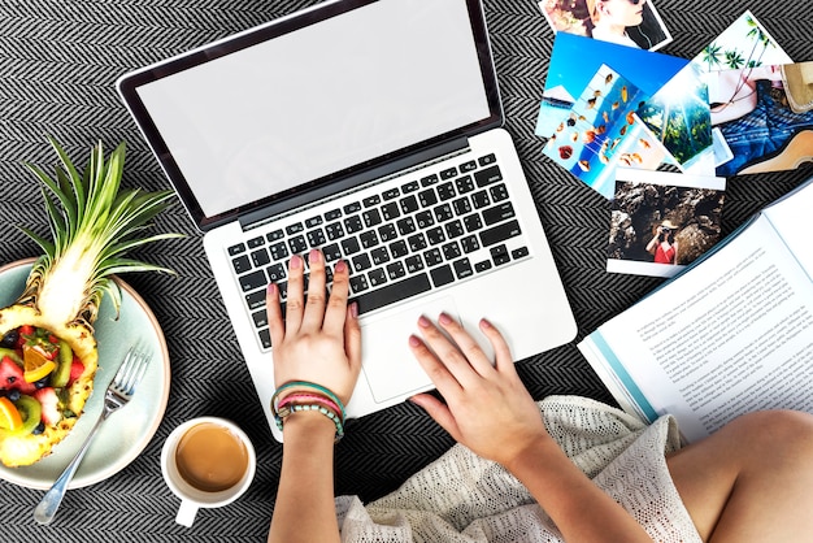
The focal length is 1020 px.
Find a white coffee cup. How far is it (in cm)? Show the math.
Location: (208, 465)
Opposite edges: (175, 521), (230, 421)
Apparent size = sqrt((230 - 175)^2 + (521 - 421)^2) = 114 px
True size: about 10.8 cm
Distance = focal length * true size / apparent size = 1020 * 10.8 / 114 = 96.6 cm
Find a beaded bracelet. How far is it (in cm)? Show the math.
Location: (307, 387)
Opposite edges: (277, 389), (340, 400)
Apparent size = sqrt((340 - 277)^2 + (400 - 389)^2) = 64 px
True size: about 6.1 cm
Distance = focal length * true size / apparent size = 1020 * 6.1 / 64 = 97.2 cm
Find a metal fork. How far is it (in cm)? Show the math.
Location: (111, 405)
Opposite edges: (39, 522), (142, 352)
Apparent size = sqrt((142 - 39)^2 + (522 - 352)^2) = 199 px
True size: about 18.6 cm
Distance = focal length * true size / apparent size = 1020 * 18.6 / 199 = 95.3 cm
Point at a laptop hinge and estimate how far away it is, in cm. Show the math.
Location: (356, 183)
Opposite edges: (242, 222), (468, 142)
Apparent size = sqrt((468 - 242)^2 + (222 - 142)^2) = 240 px
True size: about 22.7 cm
Distance = focal length * true size / apparent size = 1020 * 22.7 / 240 = 96.5 cm
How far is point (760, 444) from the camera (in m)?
0.95
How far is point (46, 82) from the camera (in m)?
1.01
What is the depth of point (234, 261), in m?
0.97
